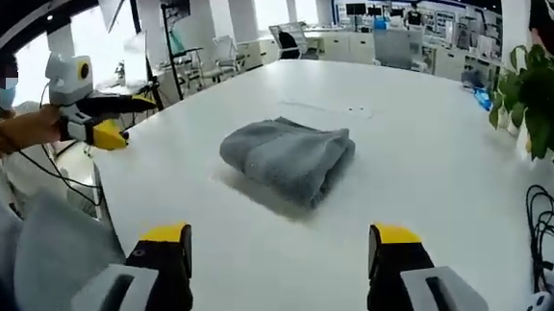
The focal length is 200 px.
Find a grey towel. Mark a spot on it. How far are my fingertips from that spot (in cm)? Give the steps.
Where the fingertips would meet: pixel (290, 220), depth ≈ 12.8 cm
Grey towel: pixel (297, 159), depth ≈ 29.4 cm
Forward = object depth − fingertip depth = 29.4 − 12.8 = 16.6 cm
Right of the fingertips ≈ 2.3 cm
Down from the fingertips ≈ -2.3 cm
Straight-line distance = √(forward² + right² + down²) = √(16.6² + 2.3² + (-2.3)²) = 16.9 cm
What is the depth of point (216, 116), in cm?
60.5
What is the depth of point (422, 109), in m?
0.465
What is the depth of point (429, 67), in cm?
186.4
